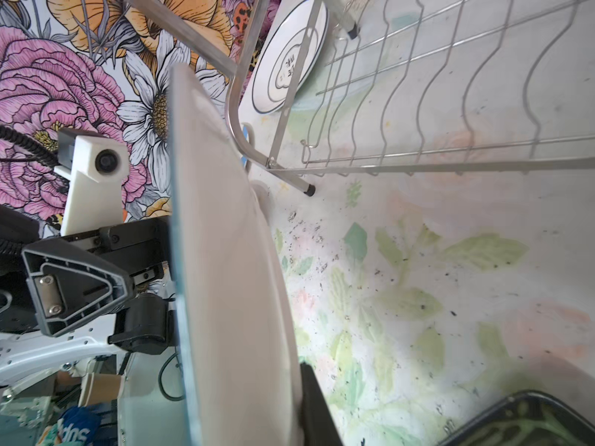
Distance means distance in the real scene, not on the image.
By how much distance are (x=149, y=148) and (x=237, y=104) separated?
1.462 ft

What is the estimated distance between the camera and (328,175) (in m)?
0.348

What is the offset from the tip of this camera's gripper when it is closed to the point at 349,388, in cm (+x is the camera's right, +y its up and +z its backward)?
(5.8, -10.4, -15.9)

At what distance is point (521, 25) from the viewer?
232 mm

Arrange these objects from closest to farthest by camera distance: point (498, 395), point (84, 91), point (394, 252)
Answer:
1. point (498, 395)
2. point (394, 252)
3. point (84, 91)

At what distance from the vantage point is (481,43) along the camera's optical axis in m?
0.251

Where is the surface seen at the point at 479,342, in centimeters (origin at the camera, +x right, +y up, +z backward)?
(13.7, -8.5, -19.2)

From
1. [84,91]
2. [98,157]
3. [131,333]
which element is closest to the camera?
[98,157]

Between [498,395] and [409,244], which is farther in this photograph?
[409,244]

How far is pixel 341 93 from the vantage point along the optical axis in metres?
0.373

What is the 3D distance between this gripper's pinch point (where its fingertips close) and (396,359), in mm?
178

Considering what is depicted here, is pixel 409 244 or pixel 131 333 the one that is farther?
pixel 131 333

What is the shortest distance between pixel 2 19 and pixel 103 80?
5.71 inches

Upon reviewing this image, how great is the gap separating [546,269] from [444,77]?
0.628 ft

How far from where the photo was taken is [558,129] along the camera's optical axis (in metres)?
0.196

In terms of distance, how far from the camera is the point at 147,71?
55.1cm

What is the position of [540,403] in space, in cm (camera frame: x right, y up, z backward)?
(14.0, -9.8, -14.7)

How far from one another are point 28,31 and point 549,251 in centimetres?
77.9

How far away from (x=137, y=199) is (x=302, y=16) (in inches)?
21.16

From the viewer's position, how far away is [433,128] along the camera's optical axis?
26.1 centimetres

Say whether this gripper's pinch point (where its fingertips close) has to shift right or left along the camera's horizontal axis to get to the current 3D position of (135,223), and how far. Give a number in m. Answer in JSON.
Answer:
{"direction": "left", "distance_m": 0.154}

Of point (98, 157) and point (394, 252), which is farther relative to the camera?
point (394, 252)

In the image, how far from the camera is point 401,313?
23.5cm

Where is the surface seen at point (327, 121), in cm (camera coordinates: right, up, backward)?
(4.3, 13.8, -37.8)

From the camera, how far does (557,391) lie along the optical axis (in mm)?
161

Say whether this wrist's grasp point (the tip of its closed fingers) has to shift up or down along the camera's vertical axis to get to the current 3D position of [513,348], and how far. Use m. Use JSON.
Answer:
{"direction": "down", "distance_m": 0.027}

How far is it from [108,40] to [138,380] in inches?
31.42
